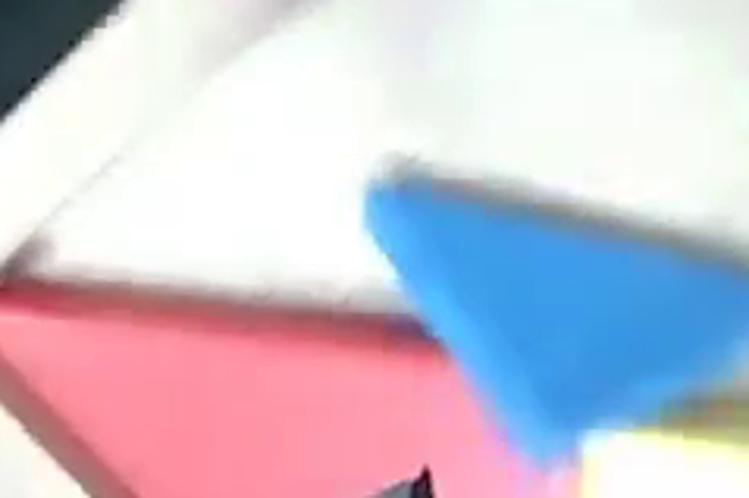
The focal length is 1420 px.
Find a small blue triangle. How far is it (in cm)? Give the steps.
Pixel: (584, 327)
Endpoints: (534, 459), (594, 222)
Size in the image = √((594 - 534)² + (459 - 222)²) = 244 px
Physical size ≈ 2.5 cm
Distance = focal length × physical size / size in the image = 1420 × 2.5 / 244 = 14.5 cm
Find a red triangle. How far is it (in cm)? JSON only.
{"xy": [230, 424], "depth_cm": 15.5}
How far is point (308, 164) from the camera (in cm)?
14.6
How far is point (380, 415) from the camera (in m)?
0.152
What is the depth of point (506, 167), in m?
0.145
